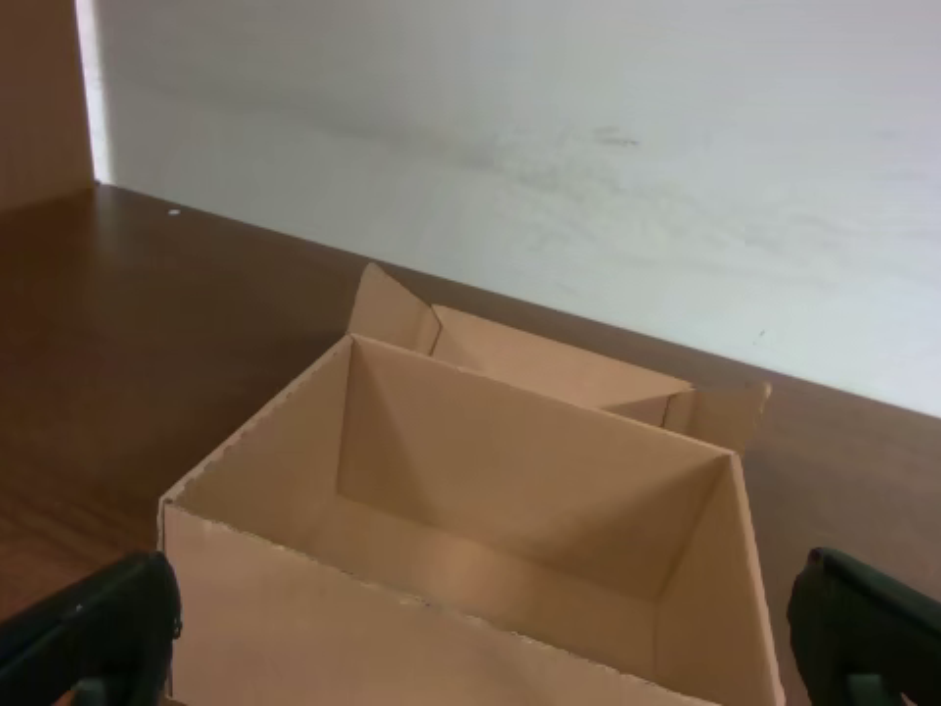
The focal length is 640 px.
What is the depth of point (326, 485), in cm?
32.8
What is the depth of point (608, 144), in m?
0.56
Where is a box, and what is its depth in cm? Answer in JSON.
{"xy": [451, 540], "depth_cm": 33.7}
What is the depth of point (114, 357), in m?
0.42
